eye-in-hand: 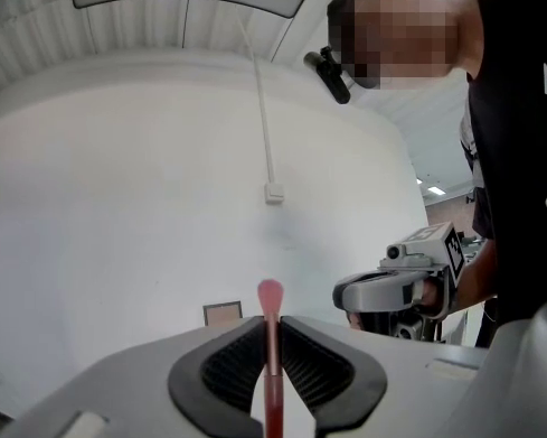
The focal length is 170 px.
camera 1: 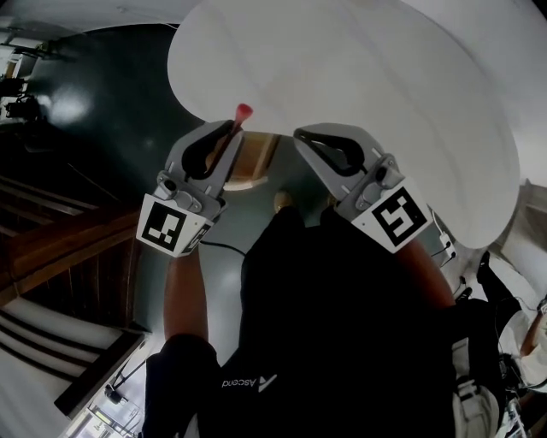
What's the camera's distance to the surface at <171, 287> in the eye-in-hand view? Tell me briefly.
Depth: 571 mm.
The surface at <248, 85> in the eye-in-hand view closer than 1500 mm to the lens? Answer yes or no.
yes
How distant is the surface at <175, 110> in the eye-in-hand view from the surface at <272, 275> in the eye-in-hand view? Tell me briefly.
Straight line: 1014 mm.
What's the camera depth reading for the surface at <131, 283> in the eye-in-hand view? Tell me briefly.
The camera is 511 mm from the surface at <131, 283> in the eye-in-hand view.
